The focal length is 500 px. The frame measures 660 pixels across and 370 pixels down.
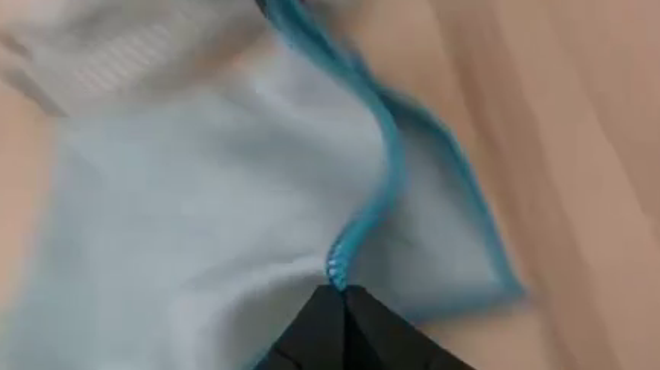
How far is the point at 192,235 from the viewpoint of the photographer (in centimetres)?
22.5

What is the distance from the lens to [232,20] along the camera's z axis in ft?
0.935

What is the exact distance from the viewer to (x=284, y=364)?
0.220ft

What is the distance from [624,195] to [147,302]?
19.7cm

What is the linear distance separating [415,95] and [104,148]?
0.171 m

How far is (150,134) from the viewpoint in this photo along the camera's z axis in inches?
10.42

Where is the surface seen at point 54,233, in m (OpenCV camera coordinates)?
(-0.148, 0.026, 0.253)

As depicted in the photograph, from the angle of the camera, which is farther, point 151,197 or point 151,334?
point 151,197

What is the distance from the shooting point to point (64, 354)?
21.2 centimetres

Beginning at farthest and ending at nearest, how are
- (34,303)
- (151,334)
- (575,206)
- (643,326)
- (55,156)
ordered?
1. (55,156)
2. (34,303)
3. (151,334)
4. (575,206)
5. (643,326)

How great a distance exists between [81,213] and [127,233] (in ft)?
0.122

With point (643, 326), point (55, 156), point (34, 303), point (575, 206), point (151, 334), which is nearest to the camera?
point (643, 326)

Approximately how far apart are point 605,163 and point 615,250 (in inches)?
1.40

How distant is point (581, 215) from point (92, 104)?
0.255m

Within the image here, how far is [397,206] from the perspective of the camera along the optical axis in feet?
0.665

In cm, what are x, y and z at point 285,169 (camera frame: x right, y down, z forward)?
(-2.1, -0.7, 22.7)

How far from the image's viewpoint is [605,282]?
6.67 inches

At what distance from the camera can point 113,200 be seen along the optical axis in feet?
0.826

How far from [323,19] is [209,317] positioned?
0.556 ft

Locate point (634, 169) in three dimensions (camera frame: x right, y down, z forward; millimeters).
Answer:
(110, -5, 187)

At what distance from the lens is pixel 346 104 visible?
233 mm

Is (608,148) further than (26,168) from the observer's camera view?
No
